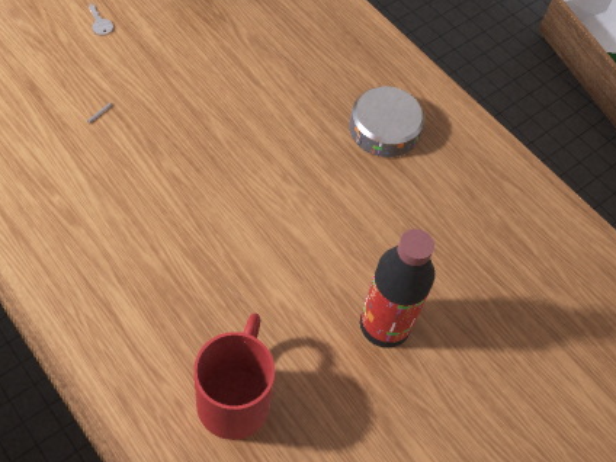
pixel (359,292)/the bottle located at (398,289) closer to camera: bottle located at (398,289)
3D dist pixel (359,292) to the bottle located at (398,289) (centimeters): 13.8
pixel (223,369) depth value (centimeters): 84.1
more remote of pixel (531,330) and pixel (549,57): pixel (549,57)
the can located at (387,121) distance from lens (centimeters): 98.0
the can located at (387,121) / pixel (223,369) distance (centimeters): 34.5
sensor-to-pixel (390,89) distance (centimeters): 100.4
